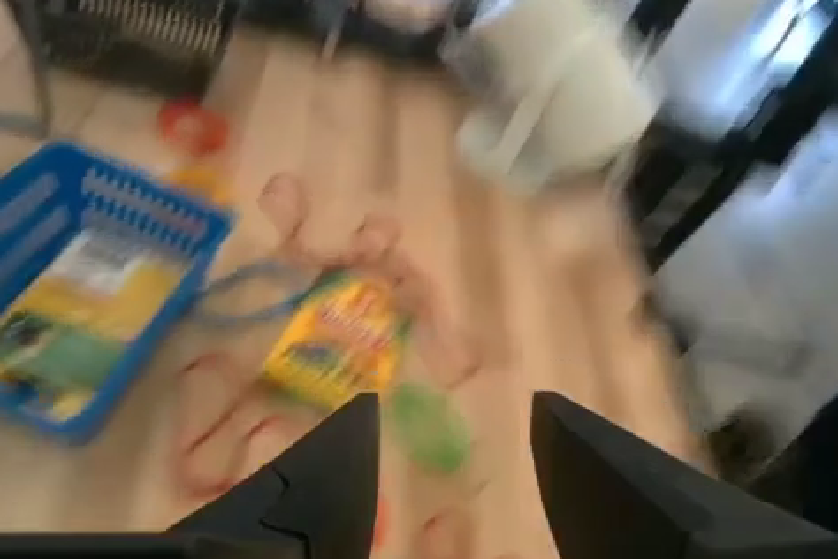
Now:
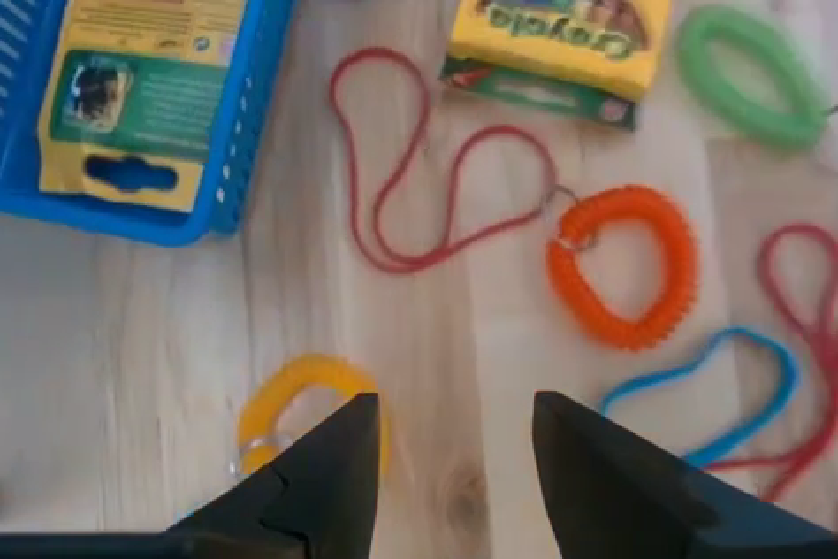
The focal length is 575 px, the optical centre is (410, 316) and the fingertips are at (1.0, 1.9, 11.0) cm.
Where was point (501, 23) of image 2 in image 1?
[293, 366]
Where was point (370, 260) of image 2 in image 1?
[174, 482]
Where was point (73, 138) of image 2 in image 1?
out of view
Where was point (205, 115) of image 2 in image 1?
[96, 368]
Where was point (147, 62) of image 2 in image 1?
[69, 330]
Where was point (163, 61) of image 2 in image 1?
[80, 332]
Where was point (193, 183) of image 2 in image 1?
[82, 401]
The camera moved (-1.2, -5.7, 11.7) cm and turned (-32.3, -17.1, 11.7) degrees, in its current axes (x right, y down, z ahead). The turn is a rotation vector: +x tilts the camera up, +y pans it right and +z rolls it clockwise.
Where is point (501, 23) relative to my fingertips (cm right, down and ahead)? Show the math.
Same point in image 1: (293, 366)
Lens distortion: small
Without the rotation = (293, 366) rotated by (32.3, 17.1, -11.7) degrees = (444, 28)
Parallax in x = 444 - 501 = -57 px
Pixels from centre = 444 - 410 = 34 px
Depth = (focal length * move right - pixels from centre * move ahead) / parallax = (575 * (-1.2) - 34 * 11.7) / (-57) = (-690 - 397.8) / (-57) = -1087.8 / (-57) = 19.1 cm
Right of the camera = (x - centre x) * depth / focal length = (501 - 410) * 19.1 / 575 = 3.0 cm
Down from the camera = (y - centre y) * depth / focal length = (23 - 316) * 19.1 / 575 = -9.7 cm
From the fingertips = (right, down, depth) - fingertips = (3.0, -9.7, 19.1) - (1.0, 1.9, 11.0) = (2.0, -11.6, 8.1) cm
Between the fingers? no
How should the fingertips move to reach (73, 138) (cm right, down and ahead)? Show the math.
Same point in image 1: out of view, so can't triangulate
Depth ~ 18.9 cm
Right of the camera = (x - centre x) * depth / focal length = (73 - 410) * 18.9 / 575 = -11.1 cm
Down from the camera = (y - centre y) * depth / focal length = (138 - 316) * 18.9 / 575 = -5.9 cm
From the fingertips = (right, down, depth) - fingertips = (-11.1, -5.9, 18.9) - (1.0, 1.9, 11.0) = (-12.1, -7.8, 7.9) cm
Between the fingers? no
